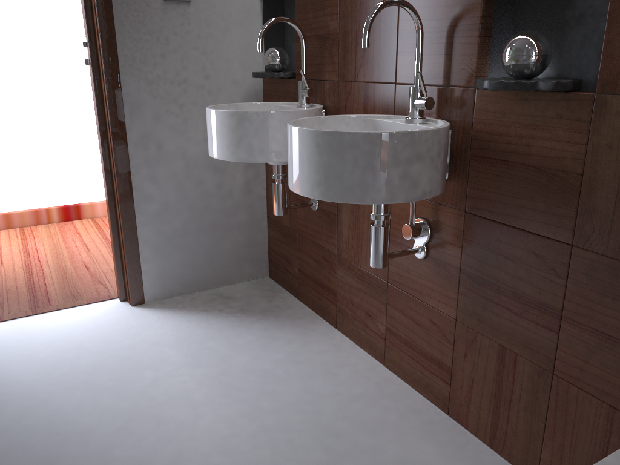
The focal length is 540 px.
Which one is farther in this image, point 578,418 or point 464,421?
point 464,421

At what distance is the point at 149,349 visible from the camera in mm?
1998

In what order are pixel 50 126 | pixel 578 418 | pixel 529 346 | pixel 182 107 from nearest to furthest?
1. pixel 578 418
2. pixel 529 346
3. pixel 182 107
4. pixel 50 126

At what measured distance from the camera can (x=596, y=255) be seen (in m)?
1.11

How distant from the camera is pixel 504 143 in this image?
1273mm

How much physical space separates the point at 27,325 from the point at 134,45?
1.21 meters

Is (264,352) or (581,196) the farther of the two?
(264,352)

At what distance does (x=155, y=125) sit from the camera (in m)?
2.20

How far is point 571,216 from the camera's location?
45.1 inches

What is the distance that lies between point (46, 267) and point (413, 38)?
2234mm

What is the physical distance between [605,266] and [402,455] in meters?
0.73

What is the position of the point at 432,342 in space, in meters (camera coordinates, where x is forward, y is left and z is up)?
(1.62, -0.37, -0.33)

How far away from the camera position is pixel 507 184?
1.28 m

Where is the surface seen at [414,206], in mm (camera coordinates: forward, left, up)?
(1531, -298, 73)

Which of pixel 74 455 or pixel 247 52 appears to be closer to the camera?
pixel 74 455

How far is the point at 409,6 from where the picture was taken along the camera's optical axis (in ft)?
4.42

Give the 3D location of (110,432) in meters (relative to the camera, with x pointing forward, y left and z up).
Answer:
(1.55, 0.58, -0.58)

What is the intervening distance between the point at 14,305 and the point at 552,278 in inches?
86.1

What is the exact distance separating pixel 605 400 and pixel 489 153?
608 millimetres

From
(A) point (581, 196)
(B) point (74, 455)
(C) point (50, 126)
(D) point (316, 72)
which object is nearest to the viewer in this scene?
(A) point (581, 196)

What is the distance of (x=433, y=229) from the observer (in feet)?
5.05

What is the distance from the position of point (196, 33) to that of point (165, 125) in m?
0.39

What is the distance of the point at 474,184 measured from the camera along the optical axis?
1374 mm
